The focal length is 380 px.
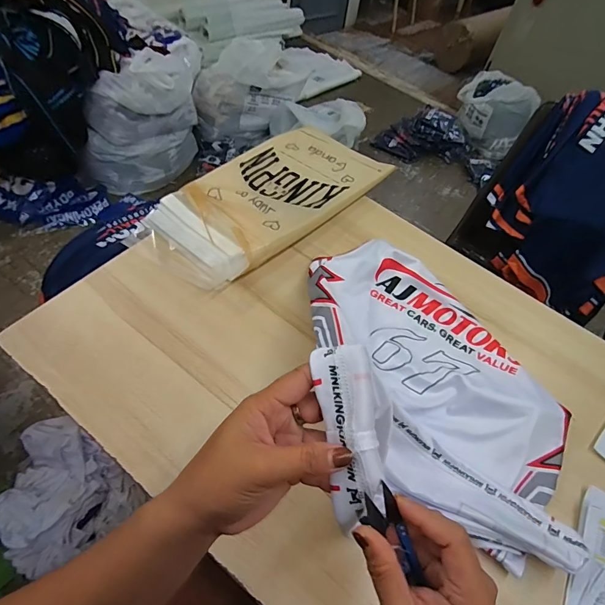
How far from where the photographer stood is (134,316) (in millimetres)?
552

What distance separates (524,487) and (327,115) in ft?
6.428

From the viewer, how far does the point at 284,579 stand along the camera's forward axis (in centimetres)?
37.5

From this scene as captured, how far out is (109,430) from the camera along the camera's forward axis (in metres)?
0.457

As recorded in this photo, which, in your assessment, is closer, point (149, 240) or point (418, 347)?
point (418, 347)

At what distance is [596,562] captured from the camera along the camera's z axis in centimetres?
39.3

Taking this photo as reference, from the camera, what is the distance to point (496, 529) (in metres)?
0.382

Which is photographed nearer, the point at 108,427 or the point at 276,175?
the point at 108,427

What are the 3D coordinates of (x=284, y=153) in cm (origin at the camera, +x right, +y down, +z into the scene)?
(-3.2, -27.8, 76.7)

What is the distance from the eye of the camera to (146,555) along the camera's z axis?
22.2 cm

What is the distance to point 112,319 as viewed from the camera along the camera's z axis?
545 millimetres

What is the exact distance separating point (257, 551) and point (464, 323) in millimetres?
425

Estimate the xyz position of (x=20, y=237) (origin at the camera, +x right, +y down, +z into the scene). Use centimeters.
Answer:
(-103.8, -23.1, 149.6)

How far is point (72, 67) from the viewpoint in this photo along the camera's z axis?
1430mm

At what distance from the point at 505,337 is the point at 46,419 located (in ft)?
3.958

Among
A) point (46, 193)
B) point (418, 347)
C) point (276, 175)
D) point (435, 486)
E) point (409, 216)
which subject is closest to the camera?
point (435, 486)

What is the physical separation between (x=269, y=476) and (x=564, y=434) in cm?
45.5

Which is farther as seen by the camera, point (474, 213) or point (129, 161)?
point (129, 161)

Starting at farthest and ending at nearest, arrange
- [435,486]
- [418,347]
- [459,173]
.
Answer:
[459,173] → [418,347] → [435,486]

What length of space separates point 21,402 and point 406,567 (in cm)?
123.5

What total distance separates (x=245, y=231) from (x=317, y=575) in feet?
1.521

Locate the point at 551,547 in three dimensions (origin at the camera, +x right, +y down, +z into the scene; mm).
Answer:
(263, 258, 366)

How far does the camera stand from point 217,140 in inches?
75.78
